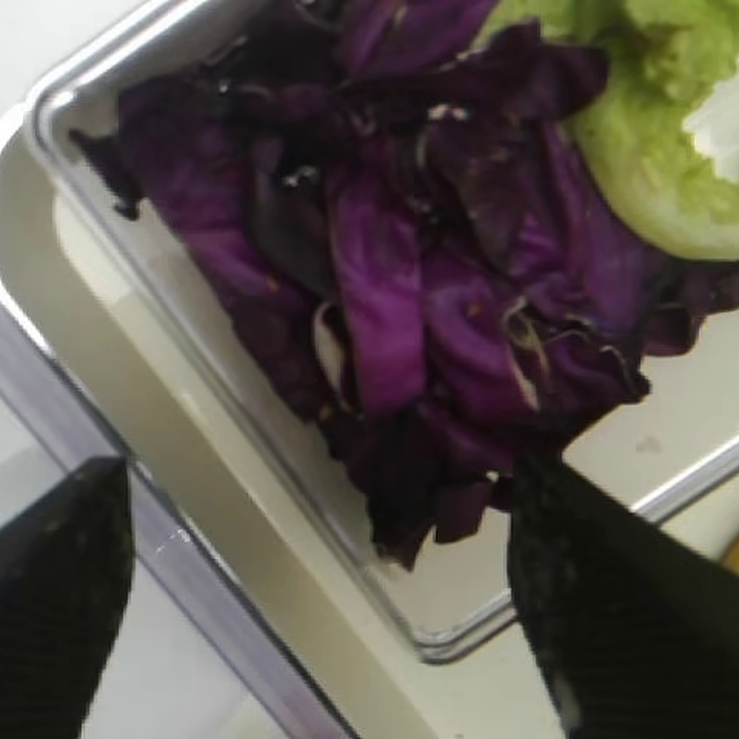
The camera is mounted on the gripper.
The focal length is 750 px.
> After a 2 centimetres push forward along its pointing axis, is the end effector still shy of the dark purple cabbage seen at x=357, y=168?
yes
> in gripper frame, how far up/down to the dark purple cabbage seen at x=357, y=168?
up by 4.5 centimetres
